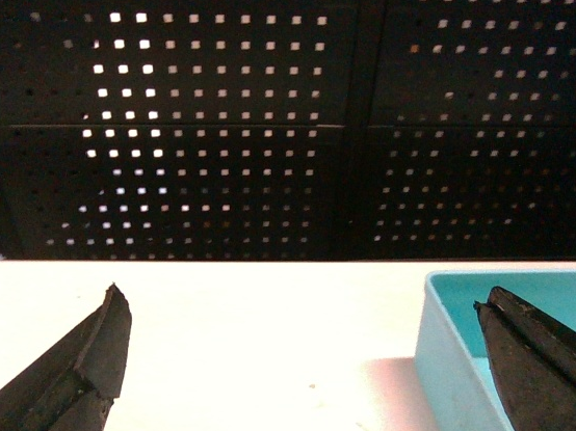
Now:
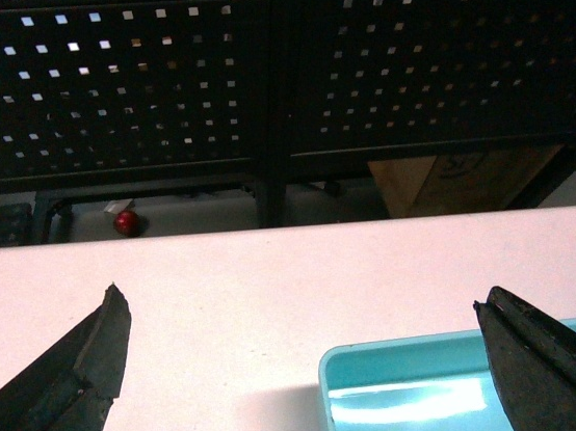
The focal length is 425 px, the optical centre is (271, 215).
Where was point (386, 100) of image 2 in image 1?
[434, 200]
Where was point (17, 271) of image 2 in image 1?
[163, 275]
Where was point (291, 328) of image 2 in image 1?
[387, 317]
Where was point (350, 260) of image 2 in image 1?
hidden
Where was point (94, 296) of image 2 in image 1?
[225, 290]
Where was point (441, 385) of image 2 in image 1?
hidden
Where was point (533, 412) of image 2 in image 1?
on the gripper
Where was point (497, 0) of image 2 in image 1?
[511, 126]
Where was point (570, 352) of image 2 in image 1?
on the gripper
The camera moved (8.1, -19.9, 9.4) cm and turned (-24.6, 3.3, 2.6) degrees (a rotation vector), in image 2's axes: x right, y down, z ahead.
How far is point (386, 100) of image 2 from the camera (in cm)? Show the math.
Match in image 1: (434, 200)
Lens distortion: small
Corrected for the turn = (434, 200) rotated by (24.6, -3.3, -2.6) degrees = (418, -4)
Disparity in y = -4 - 100 = -104 px
Pixels from centre = -4 - 215 = -219 px
Depth = (focal length * move down - pixels from centre * move ahead) / disparity = (425 * (-19.9) - (-219) * 9.4) / (-104) = (-8457.5 - (-2058.6)) / (-104) = -6398.9 / (-104) = 61.5 cm
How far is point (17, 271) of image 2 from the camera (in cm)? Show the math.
Match in image 1: (163, 275)
Lens distortion: small
Corrected for the turn = (163, 275) rotated by (24.6, -3.3, -2.6) degrees = (131, 94)
Disparity in y = 94 - 271 = -177 px
Pixels from centre = 94 - 215 = -121 px
Depth = (focal length * move down - pixels from centre * move ahead) / disparity = (425 * (-19.9) - (-121) * 9.4) / (-177) = (-8457.5 - (-1137.4)) / (-177) = -7320.1 / (-177) = 41.4 cm
